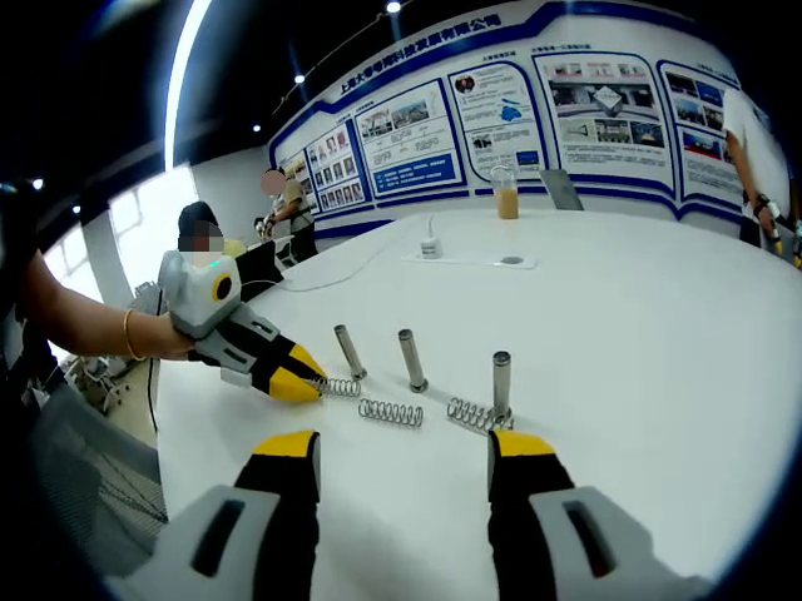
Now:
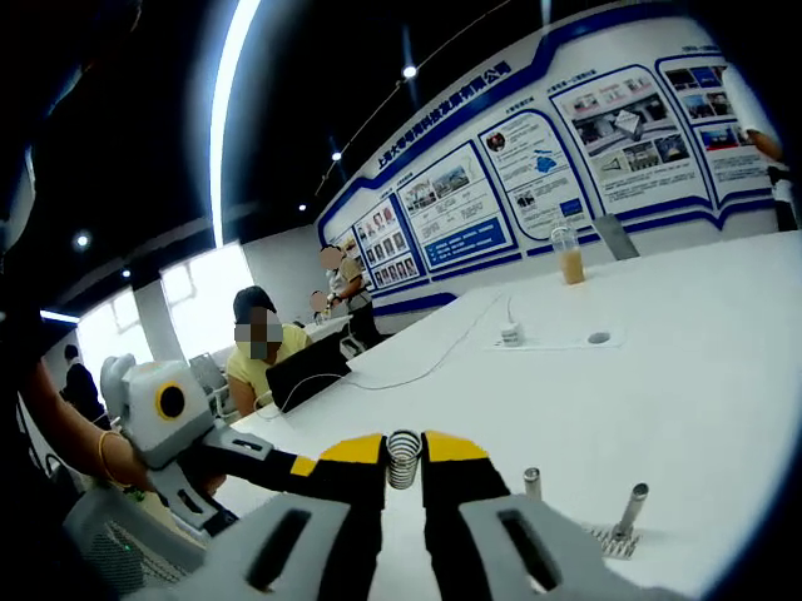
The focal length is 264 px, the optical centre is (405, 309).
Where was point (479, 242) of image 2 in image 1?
[429, 174]
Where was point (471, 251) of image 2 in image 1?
[420, 182]
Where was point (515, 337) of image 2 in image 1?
[433, 250]
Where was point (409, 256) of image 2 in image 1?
[357, 181]
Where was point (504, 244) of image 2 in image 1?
[453, 180]
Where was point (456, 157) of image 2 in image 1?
[421, 92]
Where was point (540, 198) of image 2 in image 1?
[498, 143]
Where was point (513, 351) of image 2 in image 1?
[429, 262]
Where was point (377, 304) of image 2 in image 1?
[320, 227]
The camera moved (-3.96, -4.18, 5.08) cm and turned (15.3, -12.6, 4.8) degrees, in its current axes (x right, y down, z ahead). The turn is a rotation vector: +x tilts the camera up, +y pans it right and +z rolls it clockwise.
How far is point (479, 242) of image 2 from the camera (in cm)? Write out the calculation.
Match in image 1: (429, 174)
Lens distortion: too large to triangulate
Depth ~ 242.9 cm
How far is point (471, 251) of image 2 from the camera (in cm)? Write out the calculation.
Match in image 1: (420, 182)
Lens distortion: too large to triangulate
Depth ~ 254.2 cm
